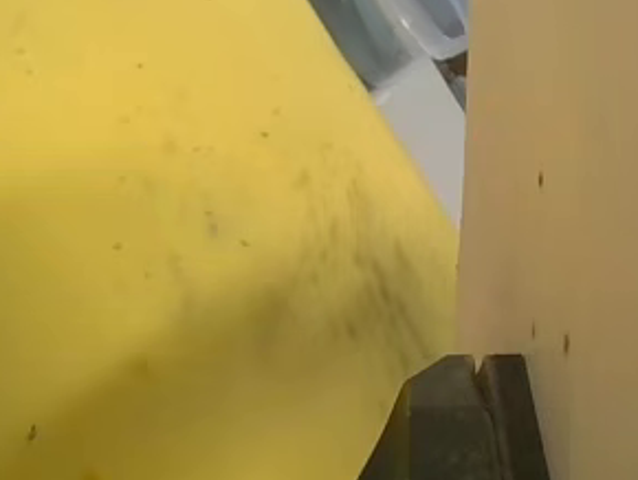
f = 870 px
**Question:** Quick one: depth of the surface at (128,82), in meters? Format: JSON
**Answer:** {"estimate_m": 0.260}

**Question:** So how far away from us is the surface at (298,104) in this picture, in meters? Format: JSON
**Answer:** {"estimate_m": 0.356}

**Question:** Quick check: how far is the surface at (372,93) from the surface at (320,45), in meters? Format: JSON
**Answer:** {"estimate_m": 0.064}

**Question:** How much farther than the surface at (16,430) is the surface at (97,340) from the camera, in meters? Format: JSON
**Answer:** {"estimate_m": 0.030}

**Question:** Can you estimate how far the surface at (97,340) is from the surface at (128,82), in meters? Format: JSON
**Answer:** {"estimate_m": 0.094}

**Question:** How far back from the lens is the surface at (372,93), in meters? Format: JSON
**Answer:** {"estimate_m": 0.475}

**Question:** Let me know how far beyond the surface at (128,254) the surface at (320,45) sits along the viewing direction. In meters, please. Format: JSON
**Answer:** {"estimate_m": 0.200}

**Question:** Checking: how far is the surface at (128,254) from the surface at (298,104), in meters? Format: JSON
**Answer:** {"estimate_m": 0.154}

